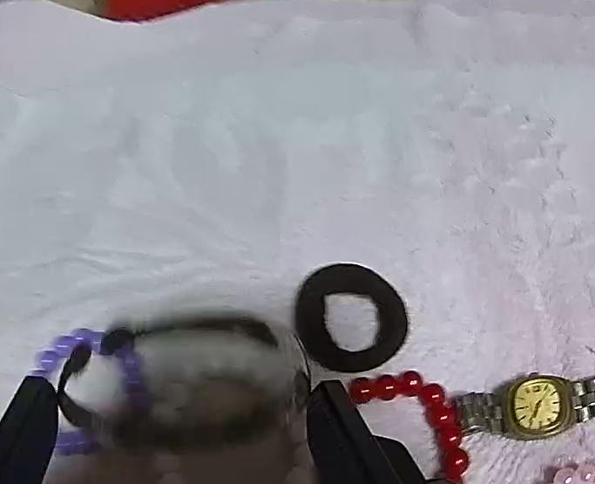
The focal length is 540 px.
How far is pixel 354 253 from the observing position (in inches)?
9.34

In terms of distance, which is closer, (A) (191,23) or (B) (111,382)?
(B) (111,382)

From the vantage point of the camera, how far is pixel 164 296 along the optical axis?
233 mm

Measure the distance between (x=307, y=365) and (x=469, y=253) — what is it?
89 mm

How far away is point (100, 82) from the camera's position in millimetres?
437

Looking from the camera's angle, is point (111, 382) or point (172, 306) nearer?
point (111, 382)

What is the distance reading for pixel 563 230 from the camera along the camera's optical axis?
0.751ft

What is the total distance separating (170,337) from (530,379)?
14.4 cm

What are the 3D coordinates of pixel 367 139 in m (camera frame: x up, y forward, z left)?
(0.057, 0.297, -0.040)

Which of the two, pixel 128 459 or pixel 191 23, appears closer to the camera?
pixel 128 459

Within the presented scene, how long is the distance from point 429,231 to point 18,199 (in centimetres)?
25.7

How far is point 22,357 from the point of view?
0.713 ft

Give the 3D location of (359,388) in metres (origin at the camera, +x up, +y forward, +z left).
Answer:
(-0.052, 0.190, -0.024)

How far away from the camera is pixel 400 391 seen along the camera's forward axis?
188 mm

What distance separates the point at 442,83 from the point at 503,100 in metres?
0.044

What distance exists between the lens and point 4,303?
244mm

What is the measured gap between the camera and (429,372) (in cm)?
19.3
